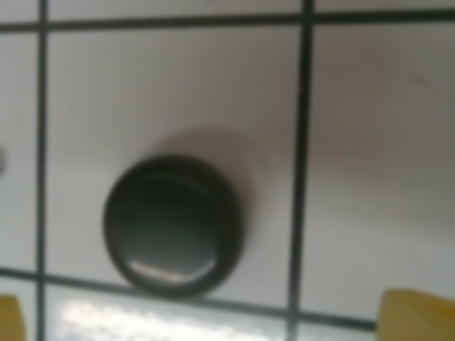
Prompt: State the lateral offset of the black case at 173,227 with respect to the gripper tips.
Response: left: 0.3 in

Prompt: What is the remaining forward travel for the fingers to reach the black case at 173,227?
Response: approximately 1.9 in

